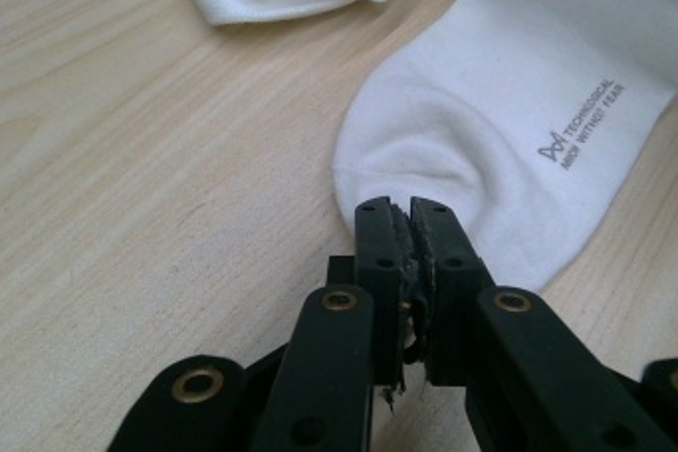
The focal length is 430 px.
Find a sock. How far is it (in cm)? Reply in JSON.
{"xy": [500, 119], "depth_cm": 13.4}
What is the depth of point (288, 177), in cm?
12.6
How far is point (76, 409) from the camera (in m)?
0.10
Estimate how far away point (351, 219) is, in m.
0.12
